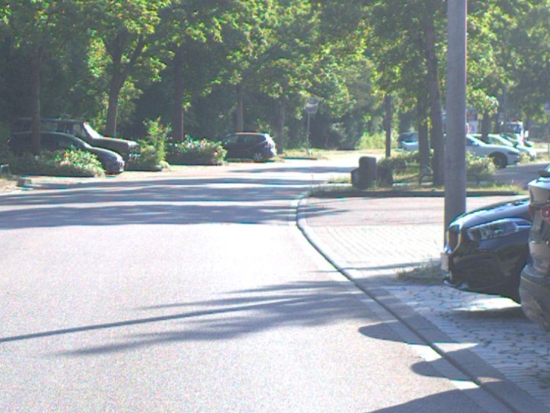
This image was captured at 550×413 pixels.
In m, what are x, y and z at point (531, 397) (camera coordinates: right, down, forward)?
(1.46, 1.08, 14.90)

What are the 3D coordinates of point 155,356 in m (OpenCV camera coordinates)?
(-0.80, 0.99, 17.18)

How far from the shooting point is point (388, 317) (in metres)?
20.7

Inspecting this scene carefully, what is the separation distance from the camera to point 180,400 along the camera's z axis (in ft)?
47.9

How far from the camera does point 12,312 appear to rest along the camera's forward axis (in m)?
20.6

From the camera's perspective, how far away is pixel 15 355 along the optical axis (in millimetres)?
17207

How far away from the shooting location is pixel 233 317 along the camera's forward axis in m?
20.5

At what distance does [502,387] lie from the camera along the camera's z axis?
15639mm

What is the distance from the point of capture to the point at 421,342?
18653mm

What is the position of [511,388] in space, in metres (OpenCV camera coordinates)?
(1.40, 1.07, 15.46)

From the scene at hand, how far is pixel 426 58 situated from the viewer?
77346mm

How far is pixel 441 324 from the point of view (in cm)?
1991
